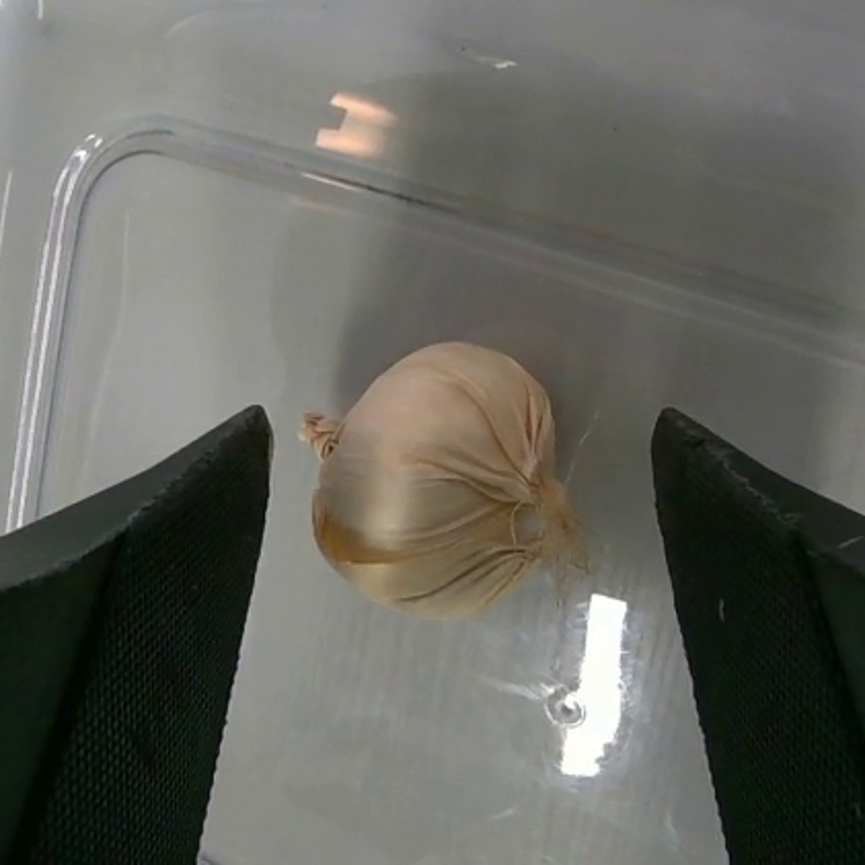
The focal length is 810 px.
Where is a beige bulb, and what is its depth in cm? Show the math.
Pixel: (436, 479)
Endpoints: (409, 353), (462, 615)
Size in pixels = √((462 − 409)² + (615 − 353)²) = 267 px
Real size ≈ 4.5 cm
Depth = focal length × real size ÷ size in pixels = 810 × 4.5 ÷ 267 = 13.7 cm
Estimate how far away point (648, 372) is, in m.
0.152
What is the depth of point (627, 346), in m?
0.152
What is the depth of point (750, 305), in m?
0.144
